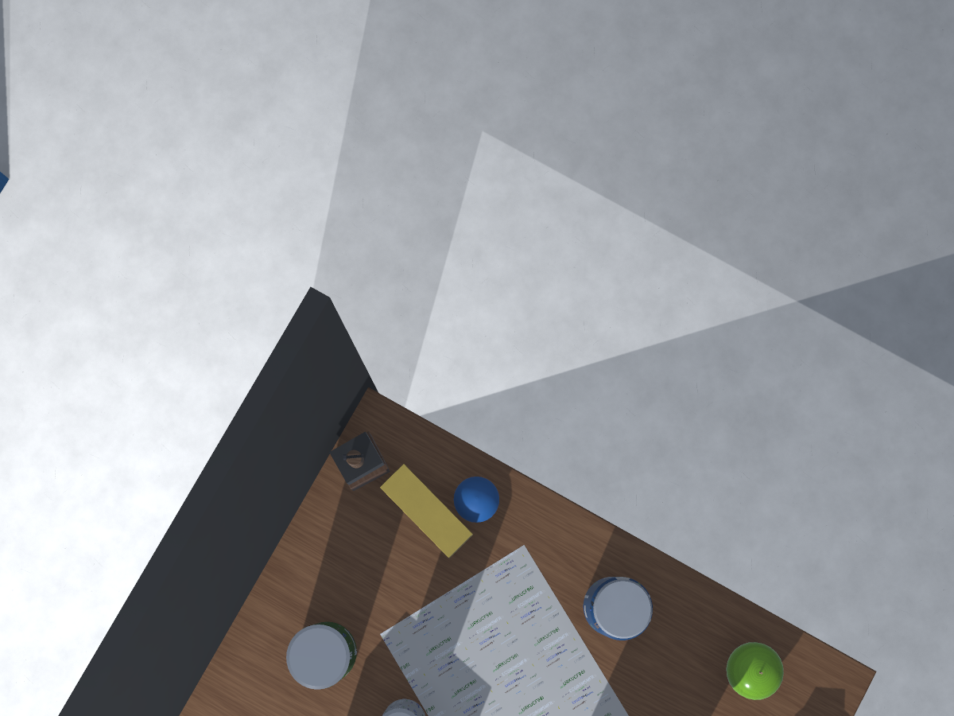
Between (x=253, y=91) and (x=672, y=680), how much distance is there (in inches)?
52.76

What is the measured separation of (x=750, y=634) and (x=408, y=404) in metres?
0.88

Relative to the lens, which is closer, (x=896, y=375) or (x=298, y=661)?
(x=298, y=661)

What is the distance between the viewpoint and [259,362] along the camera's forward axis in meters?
2.49

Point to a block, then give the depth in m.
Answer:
(363, 449), 1.724 m

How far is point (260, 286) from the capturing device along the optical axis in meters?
2.51

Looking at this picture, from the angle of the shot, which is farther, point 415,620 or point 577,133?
point 577,133

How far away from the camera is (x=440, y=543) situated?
1.73 metres

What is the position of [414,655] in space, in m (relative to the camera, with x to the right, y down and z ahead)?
(-0.077, 0.368, 1.773)

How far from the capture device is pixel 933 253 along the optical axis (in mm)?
2521

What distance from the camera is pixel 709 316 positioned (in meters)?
2.50

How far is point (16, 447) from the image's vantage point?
2464mm

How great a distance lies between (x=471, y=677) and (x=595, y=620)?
198 mm

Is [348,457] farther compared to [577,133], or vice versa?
[577,133]

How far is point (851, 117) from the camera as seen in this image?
255.7 centimetres

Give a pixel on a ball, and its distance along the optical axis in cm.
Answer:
(476,499), 174.5 cm

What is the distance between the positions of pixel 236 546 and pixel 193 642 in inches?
5.54

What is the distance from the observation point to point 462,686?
1768mm

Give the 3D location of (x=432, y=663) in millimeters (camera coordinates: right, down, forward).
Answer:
(-55, 377, 1772)
